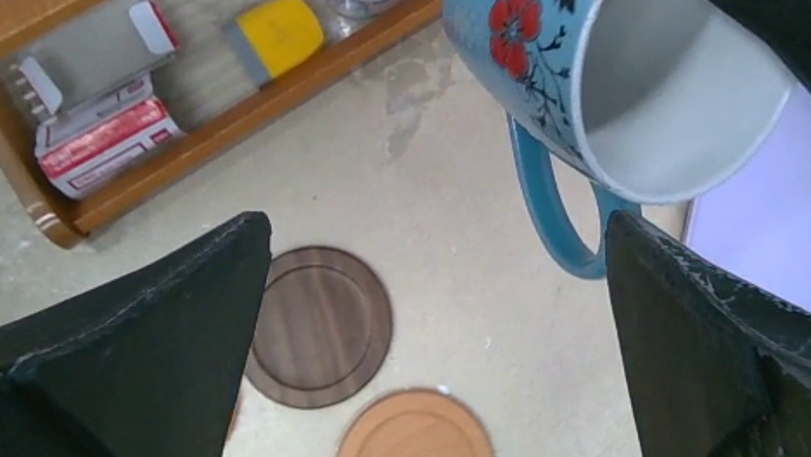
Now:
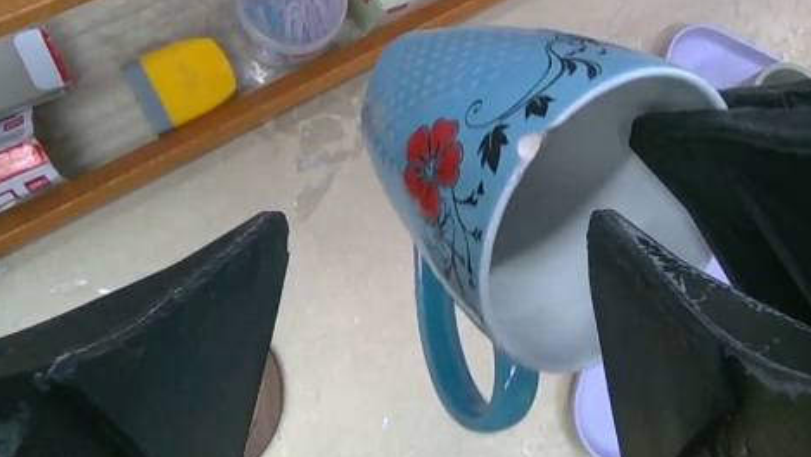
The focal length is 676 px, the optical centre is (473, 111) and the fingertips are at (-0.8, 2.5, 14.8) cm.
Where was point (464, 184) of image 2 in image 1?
[546, 33]
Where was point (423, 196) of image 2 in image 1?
[510, 58]
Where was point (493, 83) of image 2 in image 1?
out of view
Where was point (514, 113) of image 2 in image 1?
out of view
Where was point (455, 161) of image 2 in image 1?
[535, 16]
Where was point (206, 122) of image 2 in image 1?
[300, 72]
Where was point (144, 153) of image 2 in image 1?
[248, 104]
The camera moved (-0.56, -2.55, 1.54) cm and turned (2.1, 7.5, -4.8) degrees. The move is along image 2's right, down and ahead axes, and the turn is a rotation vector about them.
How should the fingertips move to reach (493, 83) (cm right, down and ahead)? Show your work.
Same point in image 1: out of view, so can't triangulate
Depth ≈ 16.1 cm
Right of the camera = (x - centre x) · depth / focal length = (493 - 473) · 16.1 / 676 = 0.5 cm
Down from the camera = (y - centre y) · depth / focal length = (83 - 111) · 16.1 / 676 = -0.7 cm
From the fingertips = (right, down, depth) - fingertips = (0.5, -0.7, 16.1) - (-0.8, 2.5, 14.8) = (1.3, -3.2, 1.3) cm
Between the fingers? no
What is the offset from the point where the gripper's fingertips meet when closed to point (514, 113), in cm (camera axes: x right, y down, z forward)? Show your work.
Same point in image 1: out of view, so can't triangulate
Depth ≈ 14.9 cm
Right of the camera = (x - centre x) · depth / focal length = (514 - 473) · 14.9 / 676 = 0.9 cm
Down from the camera = (y - centre y) · depth / focal length = (113 - 111) · 14.9 / 676 = 0.0 cm
From the fingertips = (right, down, depth) - fingertips = (0.9, 0.0, 14.9) - (-0.8, 2.5, 14.8) = (1.7, -2.5, 0.1) cm
Between the fingers? no
